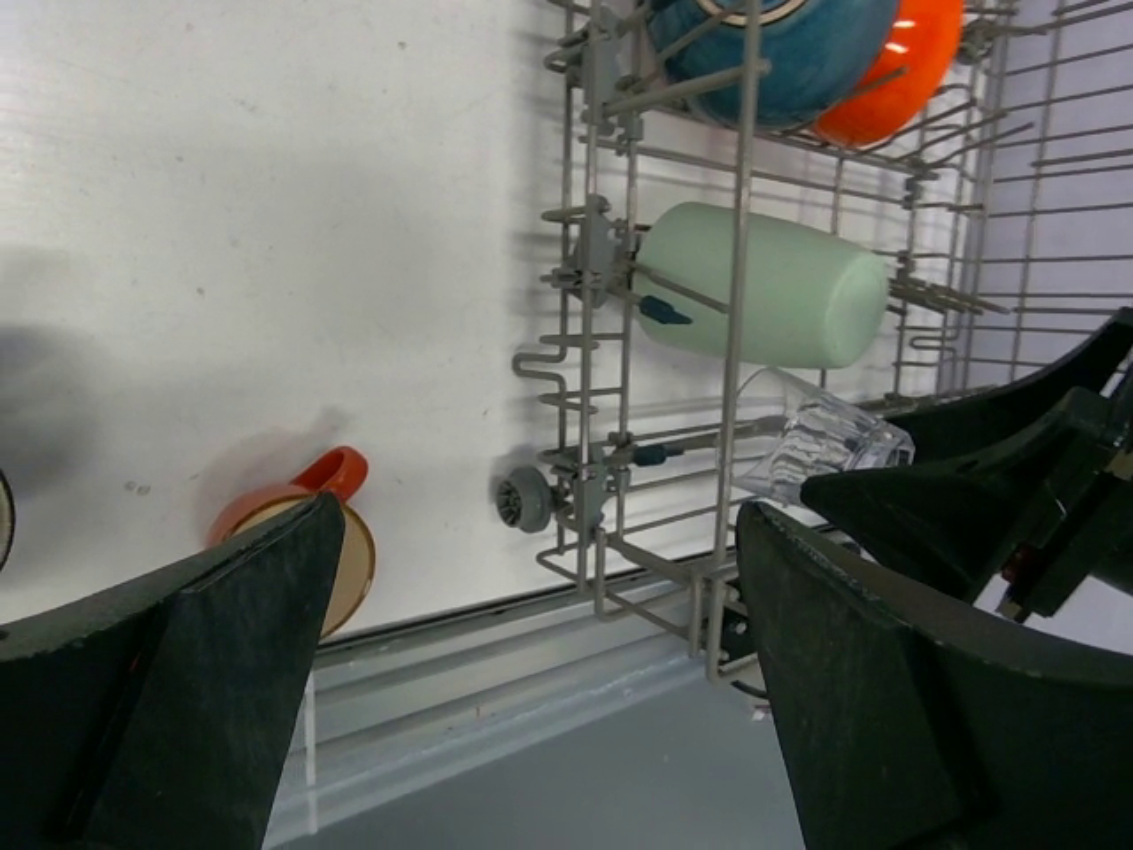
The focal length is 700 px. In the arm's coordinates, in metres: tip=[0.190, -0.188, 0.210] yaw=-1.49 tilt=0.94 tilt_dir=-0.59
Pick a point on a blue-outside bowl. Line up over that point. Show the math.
Blue-outside bowl: at (820, 43)
Spot straight below the gripper: (257, 398)
Gap right in the image ≈ 0.204 m
Gap up in the image ≈ 0.153 m
Image right, in the arm's axes = (cos(yaw), sin(yaw)) = (cos(-1.49), sin(-1.49)) = (0.081, -0.997)
Image up, in the arm's axes = (-sin(yaw), cos(yaw)) = (0.997, 0.081)
Move = gap right · image right + gap up · image up = 0.204 · (0.081, -0.997) + 0.153 · (0.997, 0.081) = (0.169, -0.191) m
Target = tip + move = (0.190, -0.188) + (0.169, -0.191) = (0.359, -0.379) m
Length of the move = √(0.169² + (-0.191)²) = 0.255 m
Already lined up (within 0.02 m)? 0.255 ≥ 0.02, so no
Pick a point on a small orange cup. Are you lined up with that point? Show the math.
Small orange cup: at (340, 470)
Spot straight below the gripper: (257, 398)
Gap right in the image ≈ 0.017 m
Gap up in the image ≈ -0.025 m
Image right, in the arm's axes = (cos(yaw), sin(yaw)) = (cos(-1.49), sin(-1.49)) = (0.081, -0.997)
Image up, in the arm's axes = (-sin(yaw), cos(yaw)) = (0.997, 0.081)
Move = gap right · image right + gap up · image up = 0.017 · (0.081, -0.997) + (-0.025) · (0.997, 0.081) = (-0.024, -0.019) m
Target = tip + move = (0.190, -0.188) + (-0.024, -0.019) = (0.166, -0.207) m
Length of the move = √((-0.024)² + (-0.019)²) = 0.031 m
Lined up (within 0.02 m)? 0.031 ≥ 0.02, so no
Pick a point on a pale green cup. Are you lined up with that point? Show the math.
Pale green cup: at (816, 300)
Spot straight below the gripper: (257, 398)
Gap right in the image ≈ 0.187 m
Gap up in the image ≈ 0.044 m
Image right, in the arm's axes = (cos(yaw), sin(yaw)) = (cos(-1.49), sin(-1.49)) = (0.081, -0.997)
Image up, in the arm's axes = (-sin(yaw), cos(yaw)) = (0.997, 0.081)
Move = gap right · image right + gap up · image up = 0.187 · (0.081, -0.997) + 0.044 · (0.997, 0.081) = (0.059, -0.183) m
Target = tip + move = (0.190, -0.188) + (0.059, -0.183) = (0.249, -0.371) m
Length of the move = √(0.059² + (-0.183)²) = 0.192 m
Lined up (within 0.02 m)? 0.192 ≥ 0.02, so no
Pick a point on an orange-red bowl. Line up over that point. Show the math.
Orange-red bowl: at (923, 45)
Spot straight below the gripper: (257, 398)
Gap right in the image ≈ 0.303 m
Gap up in the image ≈ 0.174 m
Image right, in the arm's axes = (cos(yaw), sin(yaw)) = (cos(-1.49), sin(-1.49)) = (0.081, -0.997)
Image up, in the arm's axes = (-sin(yaw), cos(yaw)) = (0.997, 0.081)
Move = gap right · image right + gap up · image up = 0.303 · (0.081, -0.997) + 0.174 · (0.997, 0.081) = (0.198, -0.288) m
Target = tip + move = (0.190, -0.188) + (0.198, -0.288) = (0.388, -0.476) m
Length of the move = √(0.198² + (-0.288)²) = 0.349 m
Already lined up (within 0.02 m)? 0.349 ≥ 0.02, so no
